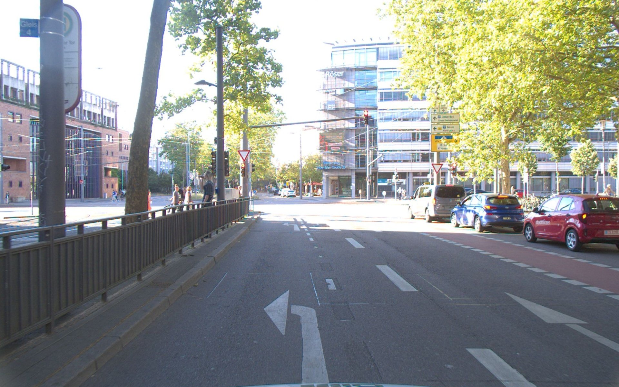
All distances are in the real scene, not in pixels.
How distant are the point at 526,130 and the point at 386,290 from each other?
3143 cm

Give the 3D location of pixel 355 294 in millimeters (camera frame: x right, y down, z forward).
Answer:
(606, 1475, 7728)

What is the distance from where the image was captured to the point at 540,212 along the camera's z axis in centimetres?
1592

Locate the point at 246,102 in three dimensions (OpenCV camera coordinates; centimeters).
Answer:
(-306, -377, 2336)

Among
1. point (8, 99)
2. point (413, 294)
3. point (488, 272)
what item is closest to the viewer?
point (413, 294)

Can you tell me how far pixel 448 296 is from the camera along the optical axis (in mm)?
7748

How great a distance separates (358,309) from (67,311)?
3450mm

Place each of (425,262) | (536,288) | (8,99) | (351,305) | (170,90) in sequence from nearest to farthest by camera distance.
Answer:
1. (351,305)
2. (536,288)
3. (425,262)
4. (170,90)
5. (8,99)

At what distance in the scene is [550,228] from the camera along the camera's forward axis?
15.3 metres

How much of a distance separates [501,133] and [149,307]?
33.6 m

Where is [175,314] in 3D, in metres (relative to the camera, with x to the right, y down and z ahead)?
(-1.71, 1.45, 6.37)

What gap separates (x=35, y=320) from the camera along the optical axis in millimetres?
4646

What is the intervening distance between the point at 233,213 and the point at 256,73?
583 centimetres

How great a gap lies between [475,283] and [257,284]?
368cm

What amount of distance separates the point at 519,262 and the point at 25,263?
32.4 feet

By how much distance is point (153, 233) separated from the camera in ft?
27.7

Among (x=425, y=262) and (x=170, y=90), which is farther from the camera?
(x=170, y=90)

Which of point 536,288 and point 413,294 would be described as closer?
point 413,294

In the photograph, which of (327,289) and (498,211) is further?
(498,211)

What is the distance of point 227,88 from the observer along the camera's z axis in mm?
19847

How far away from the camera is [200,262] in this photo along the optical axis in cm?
981

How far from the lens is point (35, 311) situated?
4.59 meters

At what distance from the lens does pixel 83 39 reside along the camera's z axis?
23.0 feet
